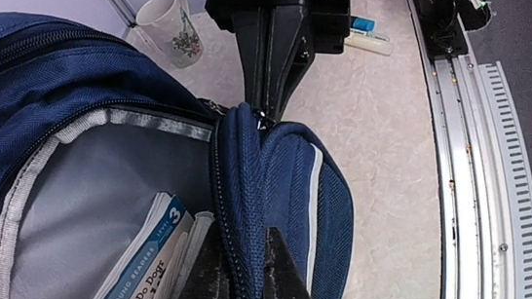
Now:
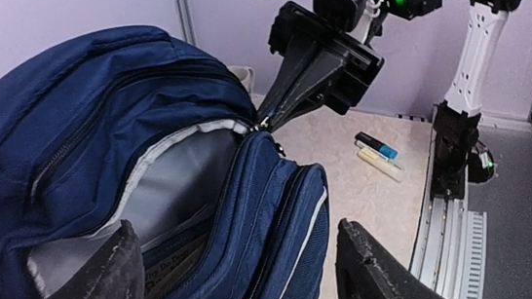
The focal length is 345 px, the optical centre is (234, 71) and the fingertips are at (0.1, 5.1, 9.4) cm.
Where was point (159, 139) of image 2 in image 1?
[13, 180]
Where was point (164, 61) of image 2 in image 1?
out of view
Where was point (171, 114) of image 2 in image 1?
[10, 137]
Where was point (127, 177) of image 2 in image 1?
out of view
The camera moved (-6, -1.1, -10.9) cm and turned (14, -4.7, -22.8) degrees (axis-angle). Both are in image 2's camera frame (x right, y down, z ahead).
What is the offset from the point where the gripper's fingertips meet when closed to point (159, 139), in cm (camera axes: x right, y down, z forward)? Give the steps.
In image 1: (13, 180)
Lens distortion: too large to triangulate
Depth ≈ 22.6 cm
Right of the camera ≈ -5.1 cm
Down from the camera ≈ 4.6 cm
Offset = (right, down, depth) − fingertips = (-5.1, 4.6, 22.6) − (0.1, 5.1, 9.4) = (-5.2, -0.5, 13.2) cm
Between the fingers? no
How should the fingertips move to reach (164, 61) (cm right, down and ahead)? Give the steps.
In image 1: out of view, so can't triangulate
Depth ≈ 22.4 cm
Right of the camera = (x − centre x) × depth / focal length = (164 − 234) × 22.4 / 345 = -4.5 cm
Down from the camera = (y − centre y) × depth / focal length = (61 − 71) × 22.4 / 345 = -0.6 cm
Offset = (right, down, depth) − fingertips = (-4.5, -0.6, 22.4) − (0.1, 5.1, 9.4) = (-4.6, -5.7, 13.0) cm
Between the fingers? no
